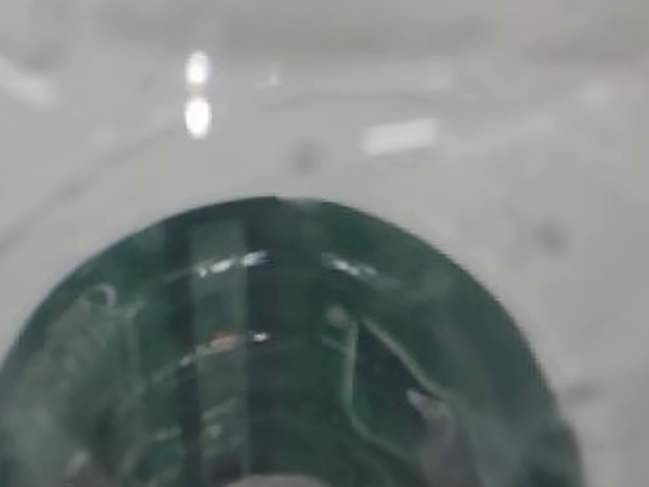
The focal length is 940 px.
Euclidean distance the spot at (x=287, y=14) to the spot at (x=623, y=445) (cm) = 22.0
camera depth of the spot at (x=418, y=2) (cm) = 36.7
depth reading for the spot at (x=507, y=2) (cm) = 36.8
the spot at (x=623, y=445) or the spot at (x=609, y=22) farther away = spot at (x=609, y=22)
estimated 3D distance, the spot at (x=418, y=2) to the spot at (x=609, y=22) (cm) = 7.3
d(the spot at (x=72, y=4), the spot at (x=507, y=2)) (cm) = 17.1
